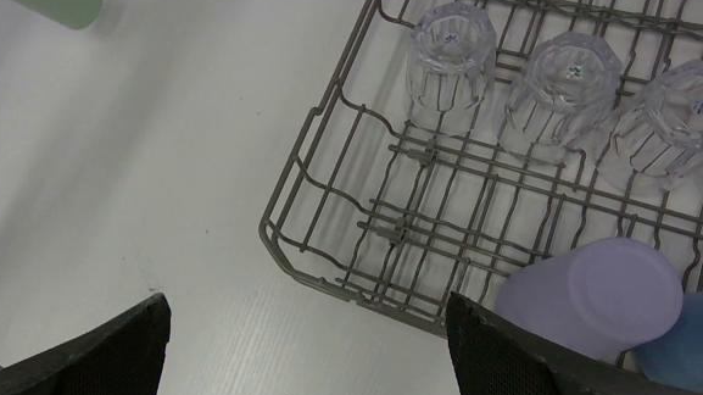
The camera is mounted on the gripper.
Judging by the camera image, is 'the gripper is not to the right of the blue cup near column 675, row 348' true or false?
true
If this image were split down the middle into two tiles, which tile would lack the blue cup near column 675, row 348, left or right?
left
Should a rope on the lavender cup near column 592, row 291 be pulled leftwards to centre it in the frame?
yes
